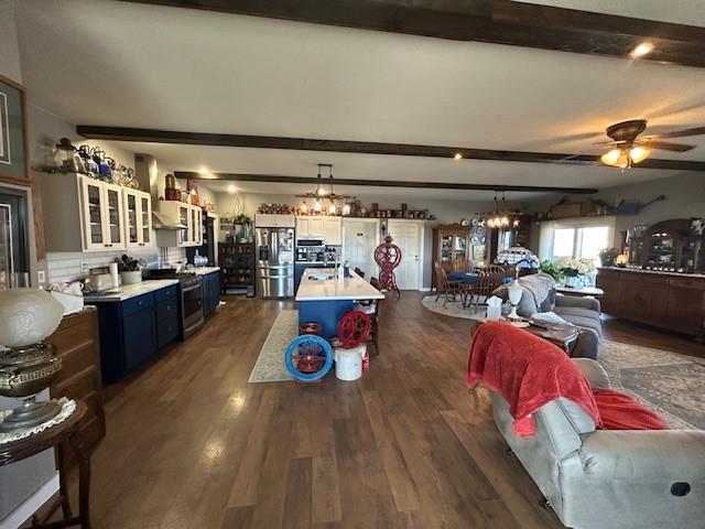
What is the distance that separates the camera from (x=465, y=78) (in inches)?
83.9

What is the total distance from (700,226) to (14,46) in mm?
7506

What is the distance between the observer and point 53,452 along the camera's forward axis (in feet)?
5.67

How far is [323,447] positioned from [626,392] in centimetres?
286

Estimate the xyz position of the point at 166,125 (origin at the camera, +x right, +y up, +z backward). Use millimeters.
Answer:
(-1928, 1448, -3129)

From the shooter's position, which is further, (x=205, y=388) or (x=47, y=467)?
(x=205, y=388)

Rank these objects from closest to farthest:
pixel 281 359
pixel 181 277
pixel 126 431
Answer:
1. pixel 126 431
2. pixel 281 359
3. pixel 181 277

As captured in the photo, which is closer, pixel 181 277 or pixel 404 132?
pixel 404 132

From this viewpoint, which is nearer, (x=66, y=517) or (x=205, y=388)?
(x=66, y=517)

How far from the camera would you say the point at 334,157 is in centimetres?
421

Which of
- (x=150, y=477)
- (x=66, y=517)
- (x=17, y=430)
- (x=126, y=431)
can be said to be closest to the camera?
(x=17, y=430)

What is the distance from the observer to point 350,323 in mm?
3139

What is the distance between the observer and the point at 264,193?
7516mm

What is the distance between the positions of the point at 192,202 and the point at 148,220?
1.48m

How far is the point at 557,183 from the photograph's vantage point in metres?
5.84

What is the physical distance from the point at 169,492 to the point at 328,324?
1949mm

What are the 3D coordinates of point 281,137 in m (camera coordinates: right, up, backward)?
(-0.82, 1.46, -3.46)

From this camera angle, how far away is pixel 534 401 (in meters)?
1.40

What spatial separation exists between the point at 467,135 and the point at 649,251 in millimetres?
4319

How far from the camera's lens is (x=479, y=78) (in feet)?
6.97

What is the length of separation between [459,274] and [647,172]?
333 cm

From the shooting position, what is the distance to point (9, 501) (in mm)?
1440

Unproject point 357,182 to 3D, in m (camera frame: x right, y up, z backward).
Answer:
(0.09, 1.55, -5.71)
